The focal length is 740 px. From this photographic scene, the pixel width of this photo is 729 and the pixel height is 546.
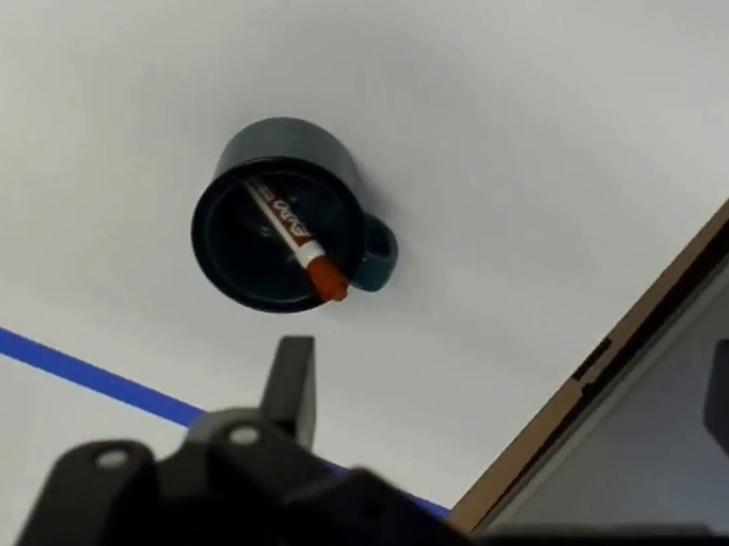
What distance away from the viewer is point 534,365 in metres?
0.601

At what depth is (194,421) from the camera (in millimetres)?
610

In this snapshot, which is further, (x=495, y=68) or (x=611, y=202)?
(x=611, y=202)

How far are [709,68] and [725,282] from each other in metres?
1.080

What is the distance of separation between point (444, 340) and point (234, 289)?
20.1 centimetres

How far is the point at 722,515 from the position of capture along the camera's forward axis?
120.4 cm

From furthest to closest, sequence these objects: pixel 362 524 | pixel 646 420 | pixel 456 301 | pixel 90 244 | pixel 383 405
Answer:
1. pixel 646 420
2. pixel 383 405
3. pixel 456 301
4. pixel 90 244
5. pixel 362 524

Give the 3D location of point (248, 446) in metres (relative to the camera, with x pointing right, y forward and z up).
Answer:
(-0.018, 0.112, -0.026)

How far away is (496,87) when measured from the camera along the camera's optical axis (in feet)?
1.586

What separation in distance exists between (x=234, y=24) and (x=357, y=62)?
0.080 meters

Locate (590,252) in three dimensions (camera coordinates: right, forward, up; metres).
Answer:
(0.169, 0.550, 0.015)

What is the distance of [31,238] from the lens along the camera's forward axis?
1.708 feet

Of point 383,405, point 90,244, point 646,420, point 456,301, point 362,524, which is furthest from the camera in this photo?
point 646,420

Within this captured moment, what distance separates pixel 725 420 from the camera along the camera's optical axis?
151 millimetres

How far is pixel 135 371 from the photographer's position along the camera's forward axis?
58.3 cm

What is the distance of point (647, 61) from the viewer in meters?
0.480

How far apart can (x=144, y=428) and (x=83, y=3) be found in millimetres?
334

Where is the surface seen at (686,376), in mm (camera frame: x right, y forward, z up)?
(623, 1417, -200)

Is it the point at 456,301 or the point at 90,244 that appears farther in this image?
the point at 456,301

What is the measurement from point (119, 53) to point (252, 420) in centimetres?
40.2

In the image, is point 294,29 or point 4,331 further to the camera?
point 4,331

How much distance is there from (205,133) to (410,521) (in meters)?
0.434

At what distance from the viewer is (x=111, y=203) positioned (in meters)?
0.511
